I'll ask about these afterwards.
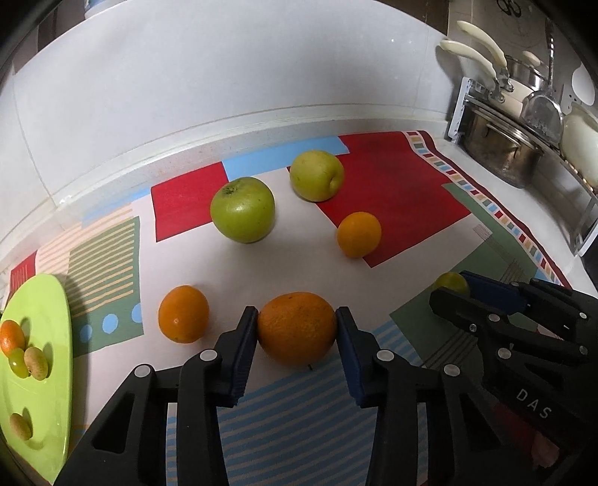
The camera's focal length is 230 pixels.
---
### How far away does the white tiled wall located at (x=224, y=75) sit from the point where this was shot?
Roughly 18.4 centimeters.

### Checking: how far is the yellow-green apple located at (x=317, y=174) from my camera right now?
It's roughly 18.6 centimeters from the lens.

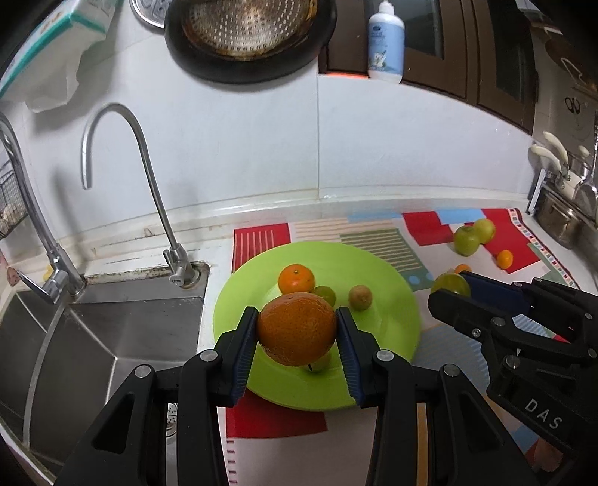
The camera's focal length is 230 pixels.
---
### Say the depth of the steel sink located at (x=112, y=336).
Close to 24.0 centimeters.

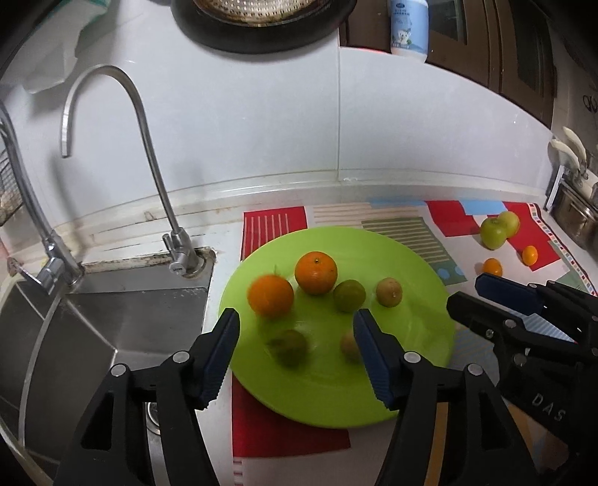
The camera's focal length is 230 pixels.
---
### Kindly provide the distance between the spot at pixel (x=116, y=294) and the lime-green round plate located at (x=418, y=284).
It's about 39.4 centimeters.

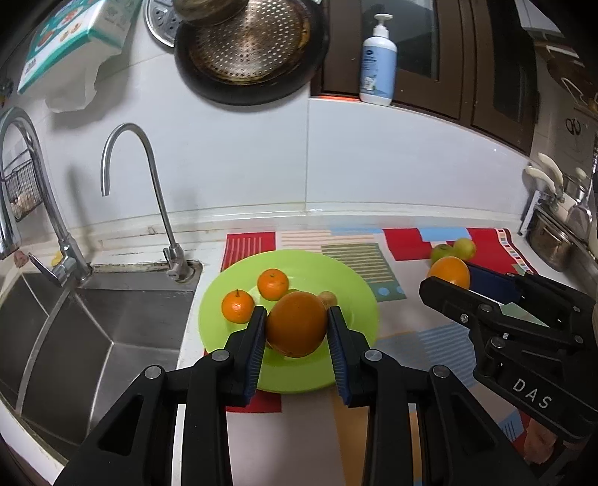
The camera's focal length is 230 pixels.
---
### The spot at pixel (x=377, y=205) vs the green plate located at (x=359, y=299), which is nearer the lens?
It's the green plate located at (x=359, y=299).

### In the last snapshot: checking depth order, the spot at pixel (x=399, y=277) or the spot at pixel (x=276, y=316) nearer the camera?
It's the spot at pixel (x=276, y=316).

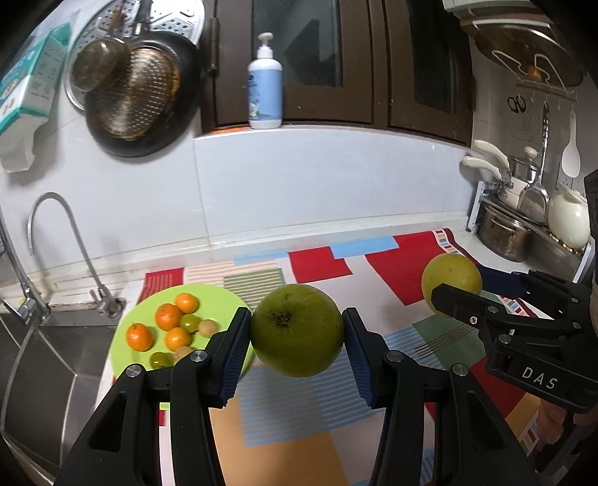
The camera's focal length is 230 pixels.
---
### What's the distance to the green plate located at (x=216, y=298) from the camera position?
Maybe 33.6 centimeters.

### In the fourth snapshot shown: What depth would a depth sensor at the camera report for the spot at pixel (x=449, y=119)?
It's 36.9 centimeters away.

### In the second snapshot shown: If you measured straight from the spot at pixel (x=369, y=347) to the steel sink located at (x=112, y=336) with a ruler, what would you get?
It comes to 34.7 centimeters.

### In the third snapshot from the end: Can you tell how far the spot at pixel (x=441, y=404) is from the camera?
Around 13.0 centimeters.

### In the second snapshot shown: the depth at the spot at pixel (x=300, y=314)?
10.1 centimeters or so.

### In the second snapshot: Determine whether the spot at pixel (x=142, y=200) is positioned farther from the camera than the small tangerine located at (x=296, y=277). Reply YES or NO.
YES.

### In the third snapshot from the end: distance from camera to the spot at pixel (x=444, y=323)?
Roughly 17.2 centimeters from the viewpoint.

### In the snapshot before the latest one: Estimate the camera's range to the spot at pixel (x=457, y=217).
Depth: 43.6 centimeters.

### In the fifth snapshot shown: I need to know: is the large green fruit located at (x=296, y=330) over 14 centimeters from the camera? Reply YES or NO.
NO.

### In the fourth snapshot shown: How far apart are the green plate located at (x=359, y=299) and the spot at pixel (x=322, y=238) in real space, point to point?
Roughly 15.3 centimeters.

